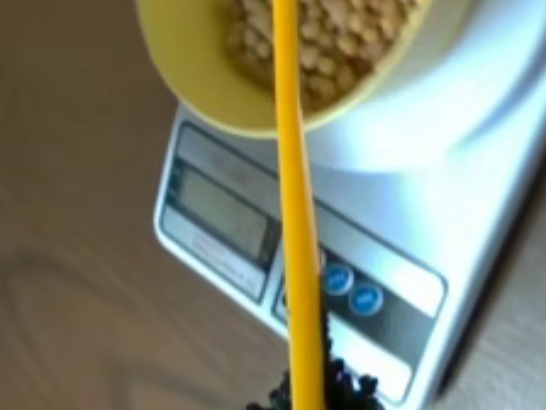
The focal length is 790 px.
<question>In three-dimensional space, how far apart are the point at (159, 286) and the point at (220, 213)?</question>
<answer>Estimated: 2.8 inches.</answer>
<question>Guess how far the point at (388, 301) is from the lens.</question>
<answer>Maybe 11.2 inches.</answer>
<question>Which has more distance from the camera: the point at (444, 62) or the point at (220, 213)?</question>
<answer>It's the point at (220, 213).</answer>
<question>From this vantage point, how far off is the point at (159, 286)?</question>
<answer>Maybe 15.3 inches.</answer>
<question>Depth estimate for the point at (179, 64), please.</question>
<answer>It's about 10.5 inches away.</answer>
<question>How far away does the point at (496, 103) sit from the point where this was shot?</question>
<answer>It's roughly 9.5 inches from the lens.</answer>
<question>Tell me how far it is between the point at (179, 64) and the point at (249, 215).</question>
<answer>Close to 3.2 inches.</answer>
